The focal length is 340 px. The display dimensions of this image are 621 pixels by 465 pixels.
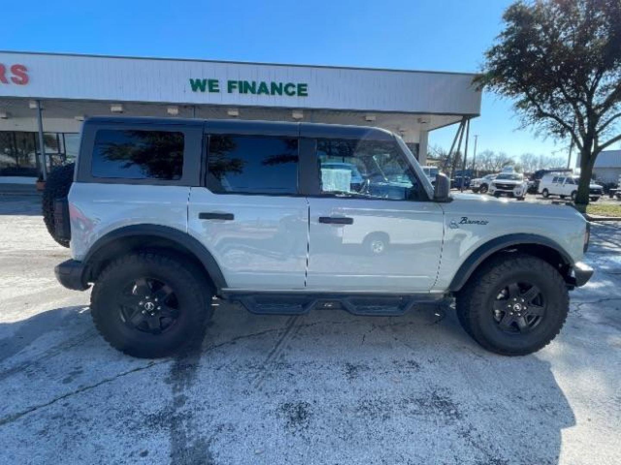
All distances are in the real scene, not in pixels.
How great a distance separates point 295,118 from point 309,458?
47.3 feet

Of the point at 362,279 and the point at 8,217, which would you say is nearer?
the point at 362,279

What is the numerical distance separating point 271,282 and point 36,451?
183 centimetres

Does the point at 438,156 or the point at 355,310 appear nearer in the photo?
the point at 355,310

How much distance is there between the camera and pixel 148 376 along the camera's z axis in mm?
2717

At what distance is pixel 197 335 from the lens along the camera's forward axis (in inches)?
126

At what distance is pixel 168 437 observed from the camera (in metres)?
2.12

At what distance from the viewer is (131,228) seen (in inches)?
110

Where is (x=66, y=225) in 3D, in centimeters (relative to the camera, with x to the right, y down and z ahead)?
(-213, -6, 292)

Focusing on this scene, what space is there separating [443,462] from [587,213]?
16594 millimetres

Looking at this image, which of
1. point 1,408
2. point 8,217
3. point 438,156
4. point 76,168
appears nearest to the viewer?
point 1,408

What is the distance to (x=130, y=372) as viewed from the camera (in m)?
2.77

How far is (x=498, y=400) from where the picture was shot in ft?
8.34

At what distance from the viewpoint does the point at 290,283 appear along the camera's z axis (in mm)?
2988

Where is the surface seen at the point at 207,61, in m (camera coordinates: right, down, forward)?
(-4.02, -6.67, 13.05)

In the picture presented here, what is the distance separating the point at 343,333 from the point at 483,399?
4.57 ft

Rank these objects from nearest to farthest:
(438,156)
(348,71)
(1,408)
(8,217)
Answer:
(1,408) → (8,217) → (348,71) → (438,156)

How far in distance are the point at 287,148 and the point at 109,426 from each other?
241 cm

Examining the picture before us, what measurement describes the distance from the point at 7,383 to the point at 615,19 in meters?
20.0

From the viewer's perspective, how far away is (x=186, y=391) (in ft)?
8.38

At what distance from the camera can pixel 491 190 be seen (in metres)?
25.7

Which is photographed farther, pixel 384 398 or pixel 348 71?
pixel 348 71

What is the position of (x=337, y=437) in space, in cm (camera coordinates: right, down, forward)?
(17, 132, 215)
